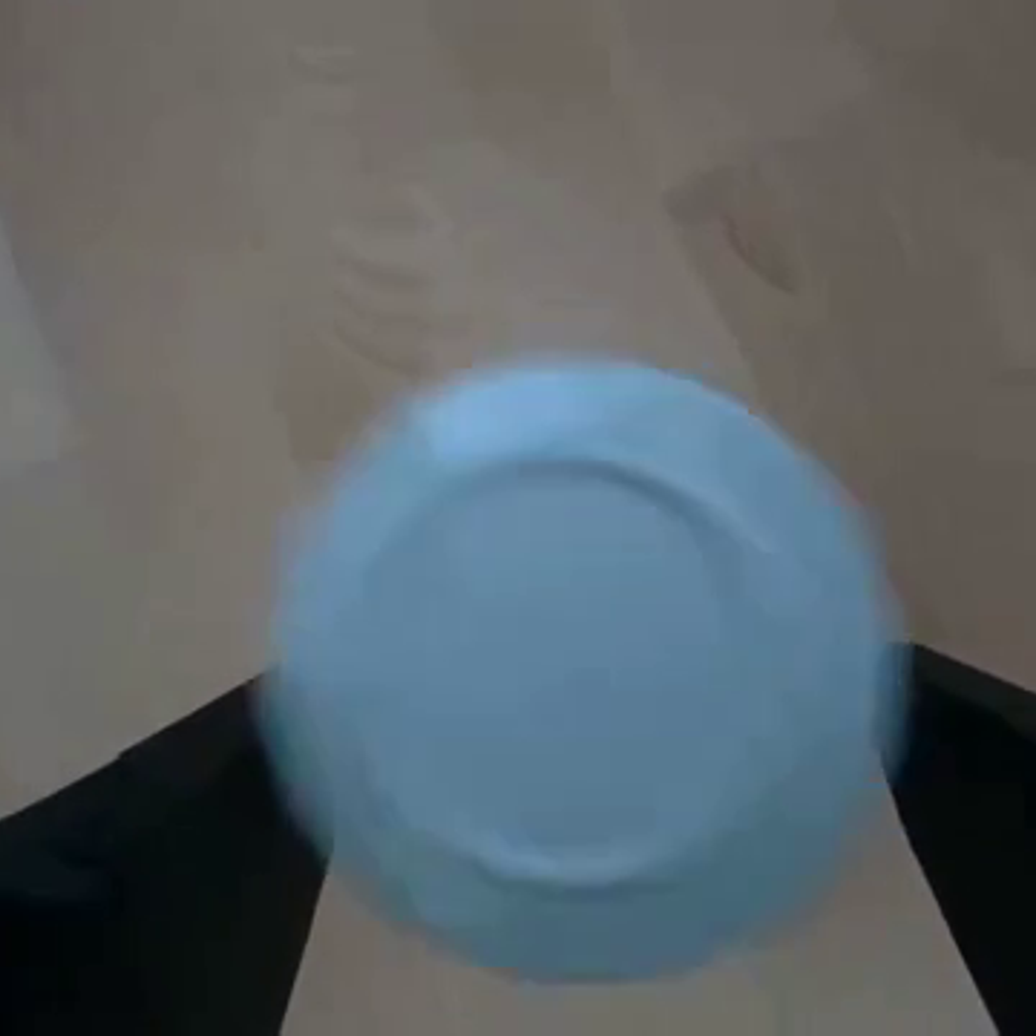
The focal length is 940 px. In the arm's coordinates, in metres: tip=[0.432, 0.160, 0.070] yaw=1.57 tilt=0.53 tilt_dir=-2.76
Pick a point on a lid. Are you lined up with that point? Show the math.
Lid: at (576, 663)
Going straight down, the gripper lands at: (615, 679)
Error right in the image ≈ 0.000 m
Error up in the image ≈ 0.002 m
Image right, in the arm's axes = (cos(yaw), sin(yaw)) = (cos(1.57), sin(1.57)) = (0.001, 1.000)
Image up, in the arm's axes = (-sin(yaw), cos(yaw)) = (-1.000, 0.001)
Move = error right × image right + error up × image up = 0.000 × (0.001, 1.000) + 0.002 × (-1.000, 0.001) = (-0.002, 0.000) m
Target = tip + move = (0.432, 0.160) + (-0.002, 0.000) = (0.430, 0.160) m
Distance to move = √((-0.002)² + 0.000²) = 0.002 m
Lined up (within 0.02 m)? 0.002 < 0.02, so yes
